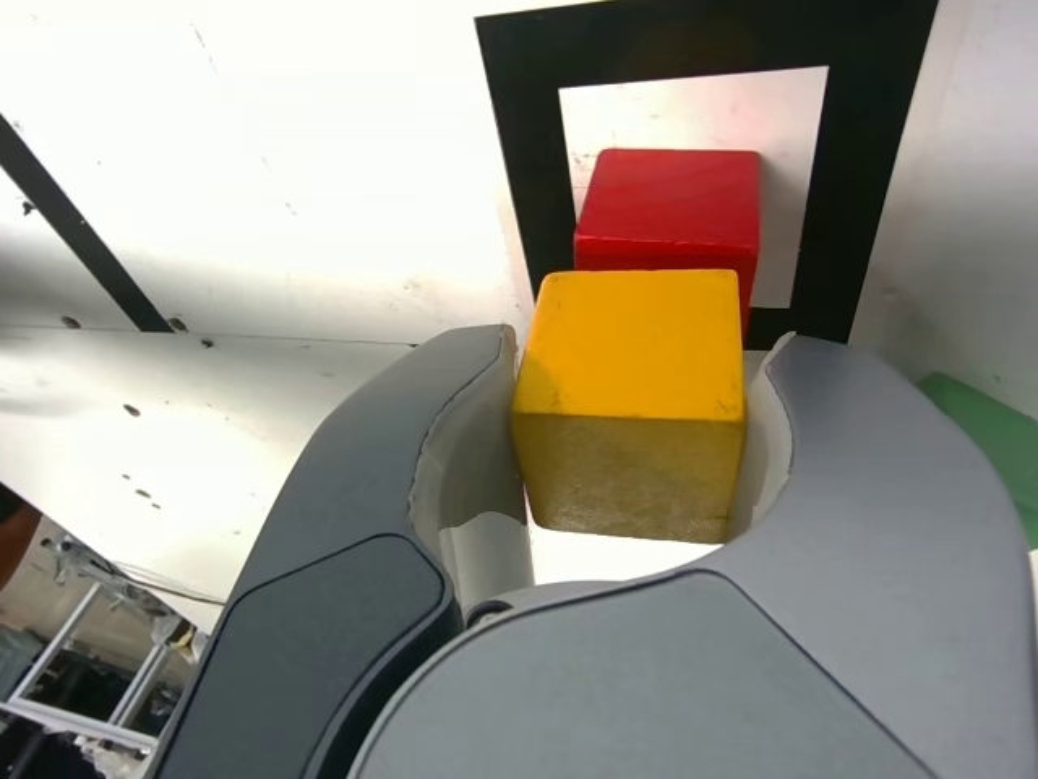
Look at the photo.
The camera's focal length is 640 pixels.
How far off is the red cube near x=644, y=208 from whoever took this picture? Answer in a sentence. It's about 5.7 in away.
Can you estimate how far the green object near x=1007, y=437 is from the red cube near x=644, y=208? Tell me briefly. Approximately 5.3 in.
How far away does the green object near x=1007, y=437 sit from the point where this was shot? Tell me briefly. Estimated at 7.3 in.
